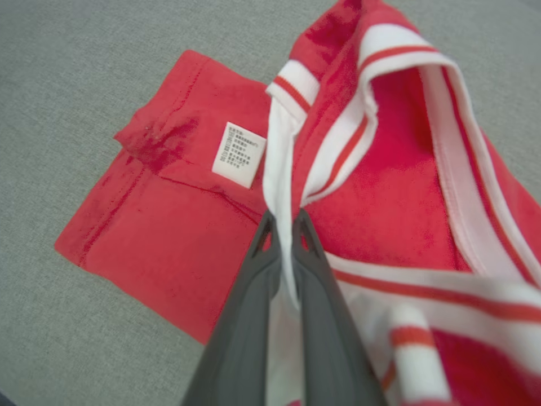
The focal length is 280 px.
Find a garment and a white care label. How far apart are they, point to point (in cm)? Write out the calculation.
Garment: at (165, 225), depth ≈ 16.8 cm
White care label: at (238, 153), depth ≈ 16.4 cm
Difference across the image ≈ 6.3 cm
Depth difference = 16.8 − 16.4 = 0.4 cm
Distance = √(difference across the image² + depth difference²) = √(6.3² + 0.4²) = 6.3 cm
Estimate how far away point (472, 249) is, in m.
0.162
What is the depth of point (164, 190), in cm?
17.2
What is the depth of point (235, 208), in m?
0.171
